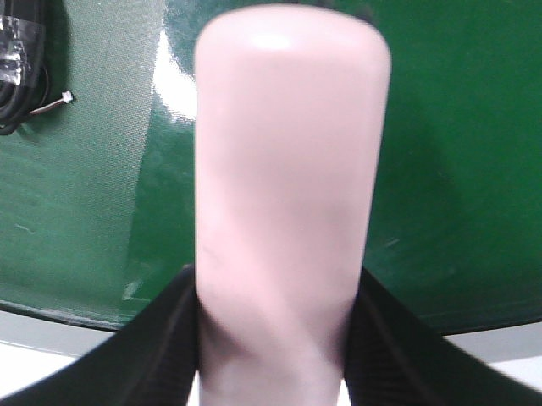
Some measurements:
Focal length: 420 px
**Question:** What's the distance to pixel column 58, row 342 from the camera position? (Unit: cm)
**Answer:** 26.1cm.

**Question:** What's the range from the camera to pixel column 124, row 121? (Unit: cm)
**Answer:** 26.3cm.

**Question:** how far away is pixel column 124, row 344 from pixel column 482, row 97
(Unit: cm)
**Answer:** 24.1cm.

